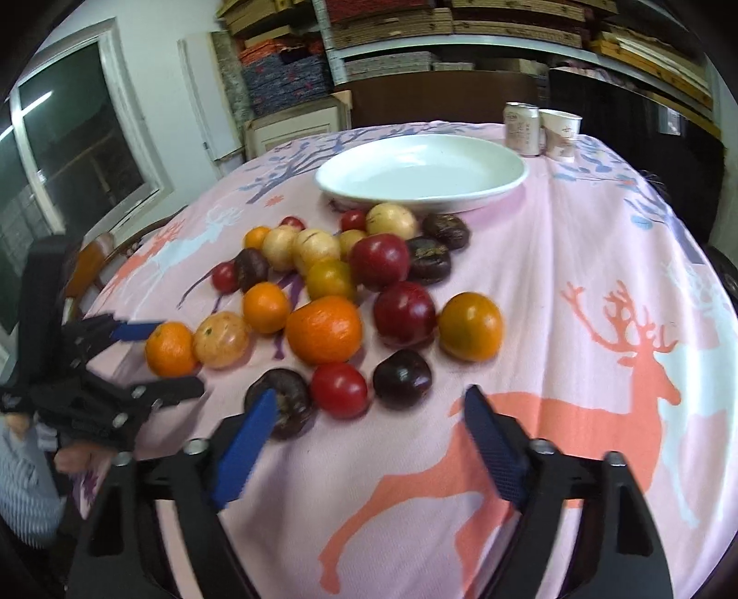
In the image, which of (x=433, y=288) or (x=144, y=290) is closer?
(x=433, y=288)

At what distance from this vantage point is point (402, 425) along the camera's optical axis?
13.9 cm

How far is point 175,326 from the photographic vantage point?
0.172m

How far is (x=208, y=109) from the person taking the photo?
1027 millimetres

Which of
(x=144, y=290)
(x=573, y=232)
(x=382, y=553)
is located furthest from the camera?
(x=144, y=290)

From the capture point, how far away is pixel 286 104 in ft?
3.951

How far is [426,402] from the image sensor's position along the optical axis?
0.146 metres

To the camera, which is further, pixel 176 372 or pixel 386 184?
pixel 386 184

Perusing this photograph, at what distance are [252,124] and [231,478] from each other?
67.48 inches

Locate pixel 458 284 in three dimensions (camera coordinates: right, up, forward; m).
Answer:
(0.065, 0.022, 0.203)

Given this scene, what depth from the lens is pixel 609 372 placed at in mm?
126

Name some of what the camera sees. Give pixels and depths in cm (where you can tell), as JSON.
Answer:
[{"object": "dark purple fruit", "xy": [283, 405]}, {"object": "empty white plate", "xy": [421, 172], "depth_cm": 34.8}, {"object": "red tomato", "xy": [339, 390], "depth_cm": 13.8}, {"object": "pink deer-print tablecloth", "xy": [577, 231], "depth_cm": 21.6}]

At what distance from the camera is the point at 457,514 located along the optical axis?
101 millimetres

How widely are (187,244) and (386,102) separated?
43.84 inches

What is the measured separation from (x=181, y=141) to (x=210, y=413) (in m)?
1.502

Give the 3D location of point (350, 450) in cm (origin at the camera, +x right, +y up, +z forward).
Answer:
(-1.0, -7.0, 13.4)

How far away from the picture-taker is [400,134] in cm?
51.7
